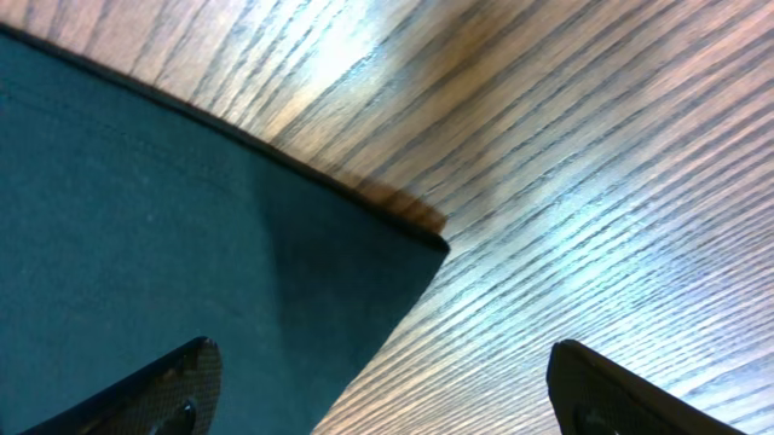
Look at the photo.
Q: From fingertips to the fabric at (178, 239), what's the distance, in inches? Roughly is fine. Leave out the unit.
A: 4
